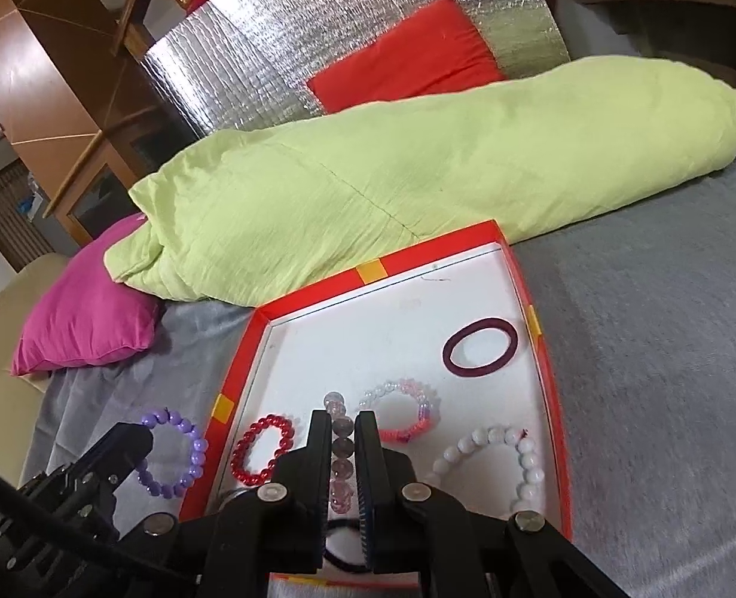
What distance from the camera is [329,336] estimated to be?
1.106ft

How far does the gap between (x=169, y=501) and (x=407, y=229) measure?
350 millimetres

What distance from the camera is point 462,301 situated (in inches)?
11.21

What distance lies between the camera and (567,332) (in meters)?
0.22

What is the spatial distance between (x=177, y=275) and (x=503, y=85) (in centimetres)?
47.2

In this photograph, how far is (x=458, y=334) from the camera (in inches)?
9.97

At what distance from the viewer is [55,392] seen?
0.54 metres

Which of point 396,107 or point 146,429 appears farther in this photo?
point 396,107

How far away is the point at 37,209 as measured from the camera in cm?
294.3

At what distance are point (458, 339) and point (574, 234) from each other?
0.15 metres

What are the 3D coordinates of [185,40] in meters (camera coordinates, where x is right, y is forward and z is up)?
(-0.462, 0.710, 0.705)

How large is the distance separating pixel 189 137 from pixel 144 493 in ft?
3.20

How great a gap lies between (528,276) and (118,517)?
477 mm

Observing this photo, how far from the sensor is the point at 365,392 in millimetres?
262

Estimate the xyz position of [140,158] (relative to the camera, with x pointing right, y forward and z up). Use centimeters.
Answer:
(-59.4, 79.2, 39.0)

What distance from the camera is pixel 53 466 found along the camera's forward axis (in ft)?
1.37

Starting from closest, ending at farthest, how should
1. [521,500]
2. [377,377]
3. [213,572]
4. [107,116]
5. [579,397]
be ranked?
1. [213,572]
2. [521,500]
3. [579,397]
4. [377,377]
5. [107,116]

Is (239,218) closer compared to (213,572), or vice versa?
(213,572)

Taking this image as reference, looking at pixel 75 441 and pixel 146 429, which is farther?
pixel 75 441

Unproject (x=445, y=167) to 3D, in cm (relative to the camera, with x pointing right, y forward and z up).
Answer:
(7.3, 32.0, 12.2)

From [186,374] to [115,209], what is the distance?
723 millimetres

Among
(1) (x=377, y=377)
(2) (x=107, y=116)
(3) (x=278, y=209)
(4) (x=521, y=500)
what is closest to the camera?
(4) (x=521, y=500)

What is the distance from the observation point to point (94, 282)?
20.67 inches
